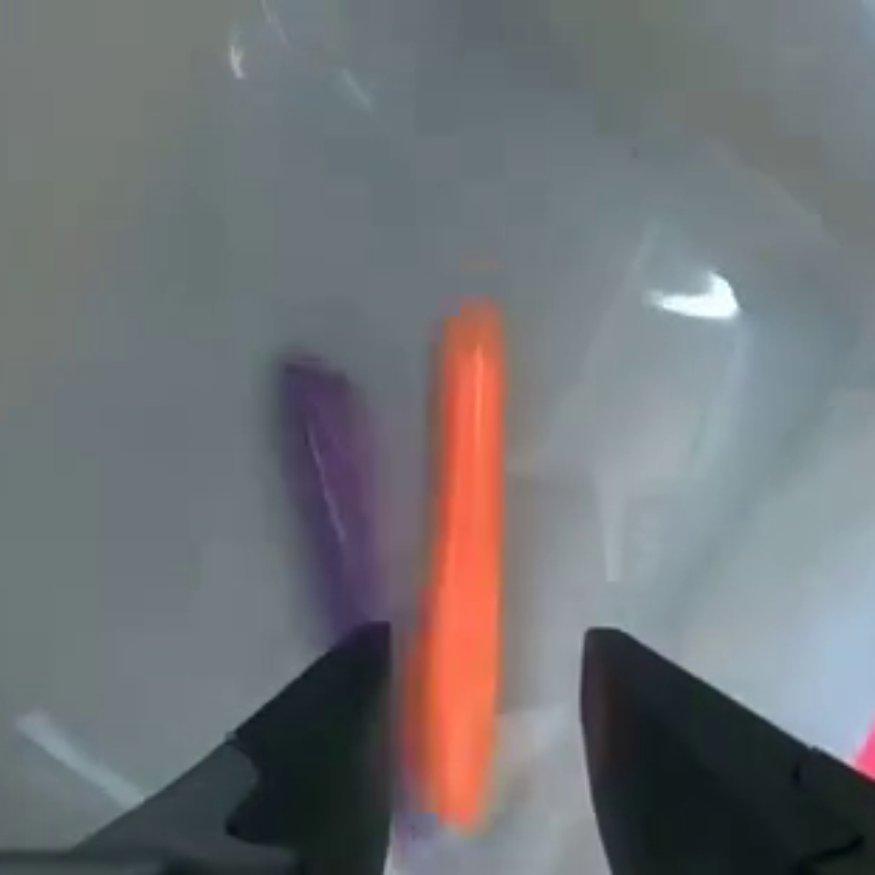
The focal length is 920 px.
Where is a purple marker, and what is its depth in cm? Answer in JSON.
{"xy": [331, 495], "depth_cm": 15.1}
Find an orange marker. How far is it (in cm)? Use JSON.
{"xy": [467, 537], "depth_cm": 14.6}
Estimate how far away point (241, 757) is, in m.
0.07
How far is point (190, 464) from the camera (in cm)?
15.0
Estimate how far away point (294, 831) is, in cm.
6.0
